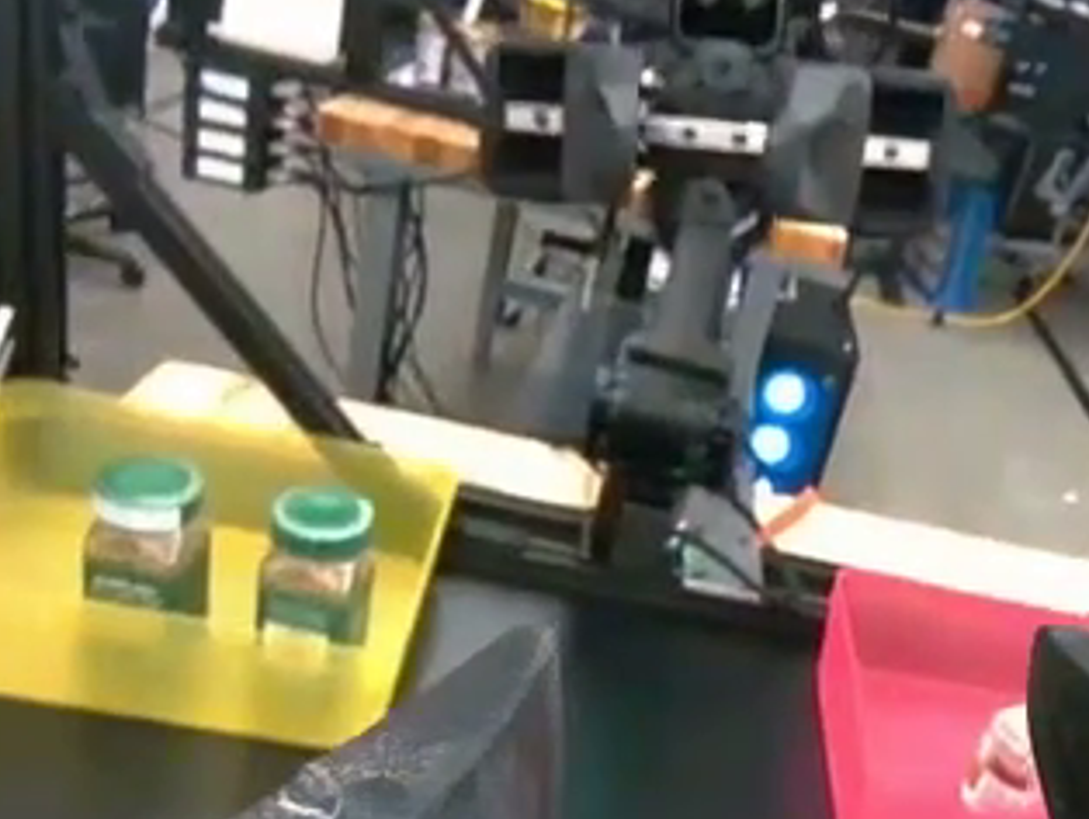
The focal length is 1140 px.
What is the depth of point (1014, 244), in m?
4.46
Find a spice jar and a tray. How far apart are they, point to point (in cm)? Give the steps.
Spice jar: pixel (147, 550), depth ≈ 48.7 cm
Tray: pixel (1, 609), depth ≈ 47.7 cm
Gap in the image plane ≈ 6.3 cm
Depth gap = 48.7 - 47.7 = 1.0 cm
Distance = √(gap in the image plane² + depth gap²) = √(6.3² + 1.0²) = 6.4 cm
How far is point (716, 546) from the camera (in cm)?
69.9
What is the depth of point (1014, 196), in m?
4.30
